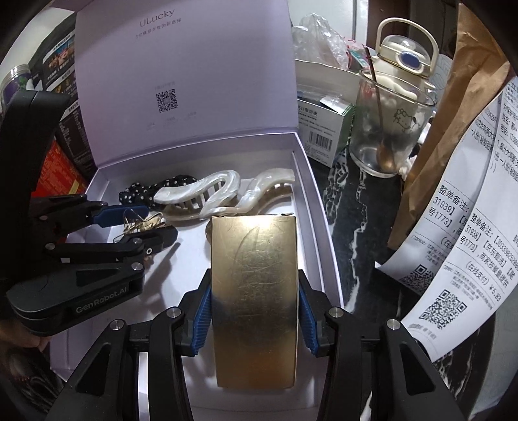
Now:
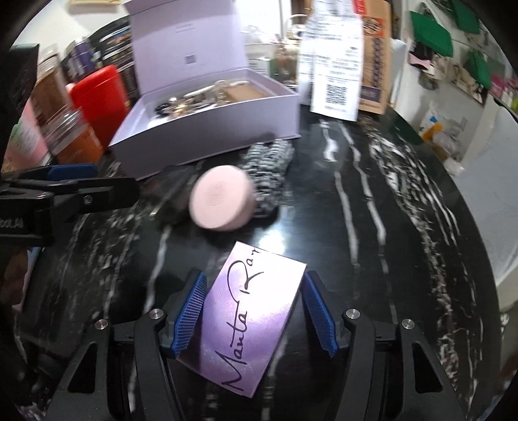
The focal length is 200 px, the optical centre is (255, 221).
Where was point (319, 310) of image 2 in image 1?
on the gripper
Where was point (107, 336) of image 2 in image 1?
on the gripper
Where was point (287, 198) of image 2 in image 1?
out of view
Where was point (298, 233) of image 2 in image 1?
out of view
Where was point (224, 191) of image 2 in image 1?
out of view
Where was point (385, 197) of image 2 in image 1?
out of view
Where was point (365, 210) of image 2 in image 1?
out of view
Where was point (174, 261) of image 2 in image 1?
out of view
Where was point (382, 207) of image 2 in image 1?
out of view
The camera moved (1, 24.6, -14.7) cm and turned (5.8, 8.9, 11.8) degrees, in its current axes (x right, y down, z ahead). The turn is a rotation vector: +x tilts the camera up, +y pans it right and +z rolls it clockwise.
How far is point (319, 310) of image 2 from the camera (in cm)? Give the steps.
In image 1: it moves with the camera, so can't triangulate
Depth by eye ≈ 8.3 cm
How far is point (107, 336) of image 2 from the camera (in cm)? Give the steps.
In image 1: it moves with the camera, so can't triangulate
Depth by eye ≈ 5.2 cm
